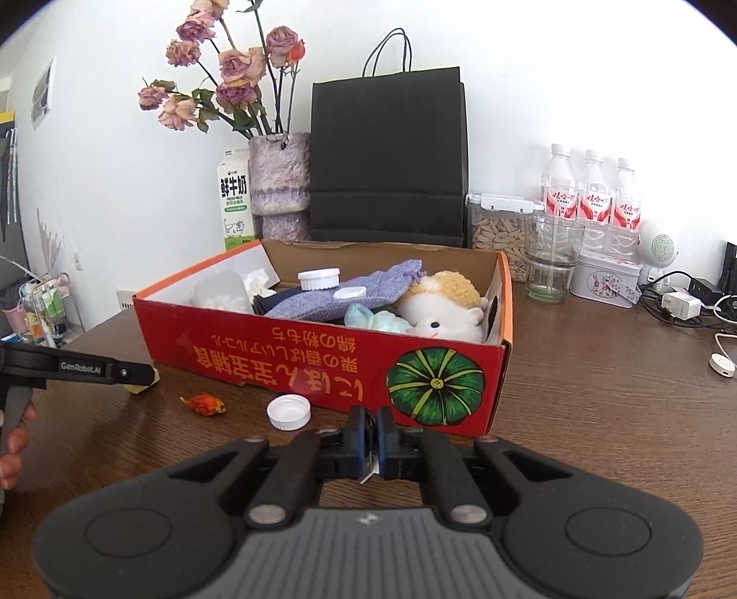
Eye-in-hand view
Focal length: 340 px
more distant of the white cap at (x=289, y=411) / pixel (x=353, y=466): The white cap at (x=289, y=411).
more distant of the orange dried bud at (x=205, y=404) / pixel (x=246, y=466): The orange dried bud at (x=205, y=404).
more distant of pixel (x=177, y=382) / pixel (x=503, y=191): Pixel (x=503, y=191).
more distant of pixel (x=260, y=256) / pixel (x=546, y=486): Pixel (x=260, y=256).
